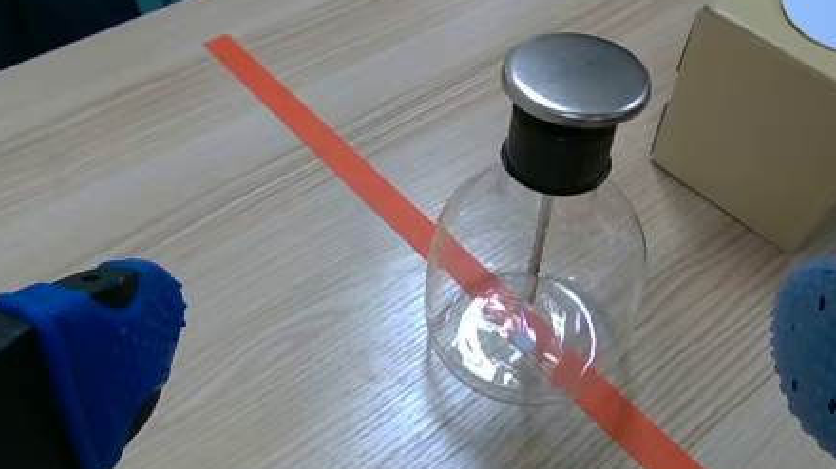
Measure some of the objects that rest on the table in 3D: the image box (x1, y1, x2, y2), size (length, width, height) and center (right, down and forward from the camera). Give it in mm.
glass bottle: [426, 34, 650, 404], [83, 59, 154], [46, 8, 295] mm

